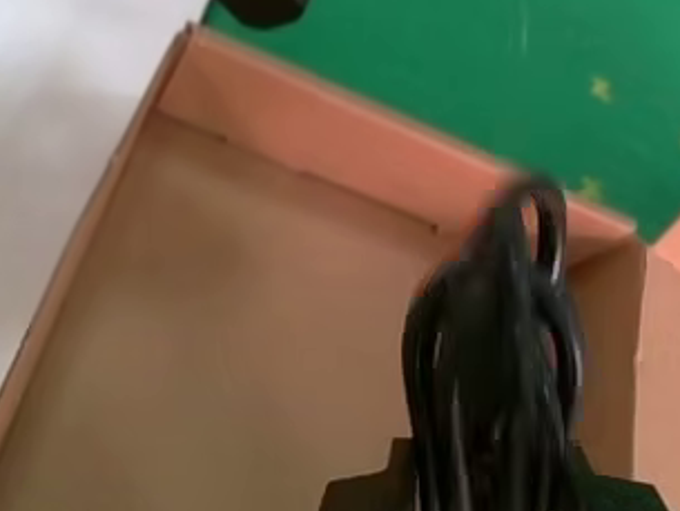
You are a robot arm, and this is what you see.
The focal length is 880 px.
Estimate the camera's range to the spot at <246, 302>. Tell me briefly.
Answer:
The distance from the camera to the spot at <246, 302> is 0.310 meters.
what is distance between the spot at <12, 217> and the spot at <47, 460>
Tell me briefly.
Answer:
Measured in 3D, the distance from the spot at <12, 217> to the spot at <47, 460> is 0.076 meters.
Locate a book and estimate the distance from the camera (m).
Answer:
I can't answer that: there isn't a book in the photo.
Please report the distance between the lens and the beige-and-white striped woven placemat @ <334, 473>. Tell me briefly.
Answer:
I can't spot any beige-and-white striped woven placemat.
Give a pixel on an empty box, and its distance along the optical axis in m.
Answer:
<192, 378>, 0.295 meters
